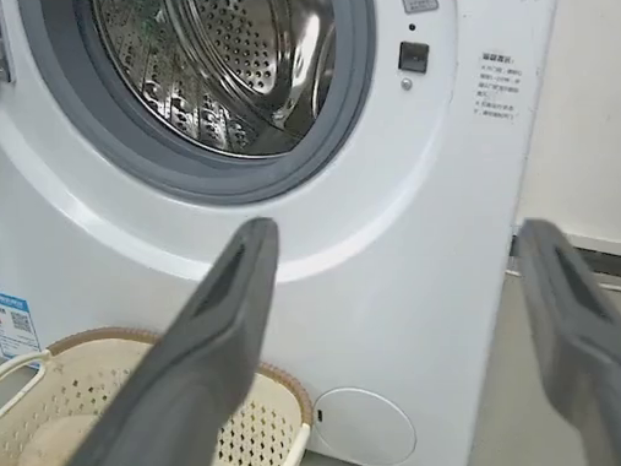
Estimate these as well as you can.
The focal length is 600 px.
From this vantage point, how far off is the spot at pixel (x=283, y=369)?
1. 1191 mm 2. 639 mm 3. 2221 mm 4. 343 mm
2. 639 mm
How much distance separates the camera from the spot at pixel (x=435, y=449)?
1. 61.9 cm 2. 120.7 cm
1. 61.9 cm
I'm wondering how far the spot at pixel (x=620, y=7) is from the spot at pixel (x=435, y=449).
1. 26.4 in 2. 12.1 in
1. 26.4 in
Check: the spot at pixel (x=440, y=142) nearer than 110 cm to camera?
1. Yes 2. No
1. Yes
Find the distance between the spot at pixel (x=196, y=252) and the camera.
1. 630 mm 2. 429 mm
1. 630 mm
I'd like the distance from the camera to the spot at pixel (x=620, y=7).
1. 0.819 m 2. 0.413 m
1. 0.819 m
